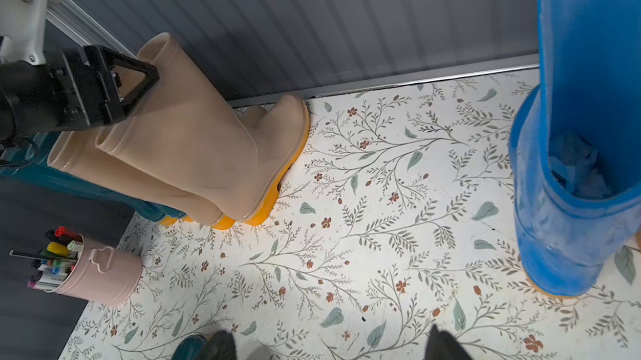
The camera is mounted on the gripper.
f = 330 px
If the image is rotated 180 degrees, which side of the bright blue rain boot at (601, 32) does the beige boot at (184, 138) end up on: right or left?
Answer: Right
If the bright blue rain boot at (601, 32) shifted slightly left in the frame, would the horizontal distance between the bright blue rain boot at (601, 32) and the beige boot at (184, 138) shrink?
Answer: Yes
Dragging both straight at the camera, does the beige boot at (184, 138) reach it before the bright blue rain boot at (601, 32)?
Answer: No
